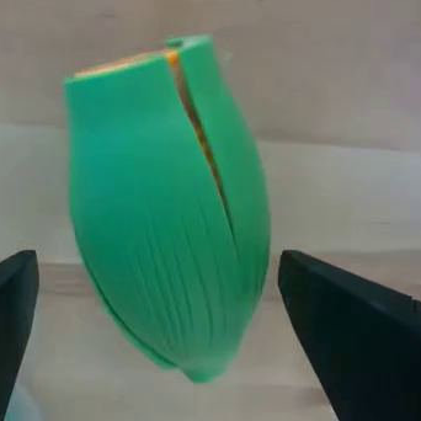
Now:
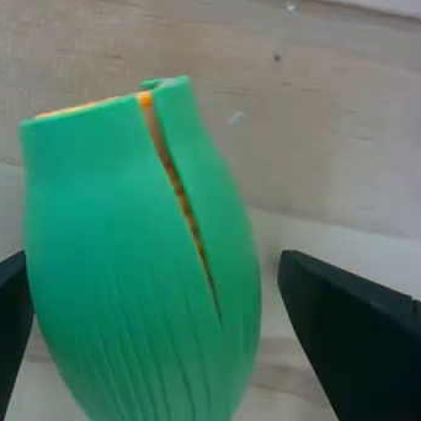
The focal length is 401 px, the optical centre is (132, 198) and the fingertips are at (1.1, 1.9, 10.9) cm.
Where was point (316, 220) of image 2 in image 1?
[313, 142]
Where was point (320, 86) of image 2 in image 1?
[305, 18]
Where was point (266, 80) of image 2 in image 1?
[253, 18]
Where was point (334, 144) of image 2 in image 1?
[324, 71]
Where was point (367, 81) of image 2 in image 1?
[350, 7]
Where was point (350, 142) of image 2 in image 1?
[339, 67]
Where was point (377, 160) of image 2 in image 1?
[367, 81]
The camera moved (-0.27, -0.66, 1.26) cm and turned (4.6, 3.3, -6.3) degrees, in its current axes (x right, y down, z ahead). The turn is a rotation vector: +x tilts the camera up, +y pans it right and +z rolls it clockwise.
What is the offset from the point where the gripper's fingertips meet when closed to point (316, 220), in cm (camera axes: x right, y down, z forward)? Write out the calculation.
Same point in image 1: (313, 142)
Lens distortion: small
Corrected for the turn = (313, 142) rotated by (-4.6, -3.3, 6.3) degrees = (288, 194)
Disparity in x = 288 - 316 = -28 px
Pixels from centre = 288 - 132 = 156 px
Depth = (focal length * move right - pixels from centre * move ahead) / disparity = (401 * (-0.27) - 156 * 1.26) / (-28) = (-108.27 - 196.56) / (-28) = -304.83 / (-28) = 10.9 cm
Right of the camera = (x - centre x) * depth / focal length = (316 - 132) * 10.9 / 401 = 5.0 cm
Down from the camera = (y - centre y) * depth / focal length = (220 - 198) * 10.9 / 401 = 0.6 cm
Offset = (right, down, depth) - fingertips = (5.0, 0.6, 10.9) - (1.1, 1.9, 10.9) = (3.9, -1.3, 0.0) cm
Between the fingers? maybe
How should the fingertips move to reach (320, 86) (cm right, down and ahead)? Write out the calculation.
Same point in image 1: (305, 18)
Lens distortion: small
Corrected for the turn = (305, 18) rotated by (-4.6, -3.3, 6.3) degrees = (289, 77)
Disparity in x = 289 - 320 = -31 px
Pixels from centre = 289 - 132 = 157 px
Depth = (focal length * move right - pixels from centre * move ahead) / disparity = (401 * (-0.27) - 157 * 1.26) / (-31) = (-108.27 - 197.82) / (-31) = -306.09 / (-31) = 9.9 cm
Right of the camera = (x - centre x) * depth / focal length = (320 - 132) * 9.9 / 401 = 4.6 cm
Down from the camera = (y - centre y) * depth / focal length = (86 - 198) * 9.9 / 401 = -2.8 cm
Offset = (right, down, depth) - fingertips = (4.6, -2.8, 9.9) - (1.1, 1.9, 10.9) = (3.5, -4.7, -1.0) cm
Between the fingers? no
